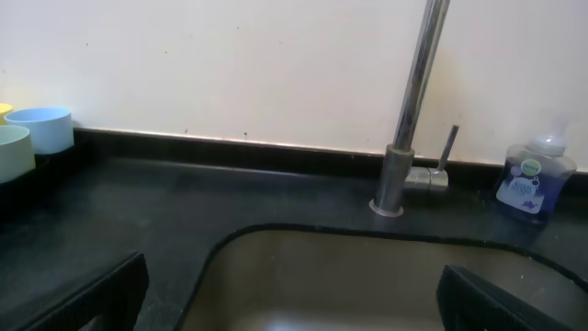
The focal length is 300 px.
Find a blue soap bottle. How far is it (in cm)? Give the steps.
Location: (537, 170)
Endpoints: (520, 220), (550, 134)
Size in the image = sqrt((550 - 520)^2 + (220 - 134)^2) = 91 px
True size: about 12.9 cm
Depth = focal length * true size / size in the image = 300 * 12.9 / 91 = 42.5 cm
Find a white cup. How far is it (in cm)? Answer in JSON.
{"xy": [16, 154], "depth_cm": 35.8}
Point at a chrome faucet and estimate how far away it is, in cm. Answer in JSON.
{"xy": [401, 176], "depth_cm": 39.4}
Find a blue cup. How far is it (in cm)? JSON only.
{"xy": [46, 120], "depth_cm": 41.7}
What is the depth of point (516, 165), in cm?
42.6
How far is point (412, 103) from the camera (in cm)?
36.8
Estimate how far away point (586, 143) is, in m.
0.481
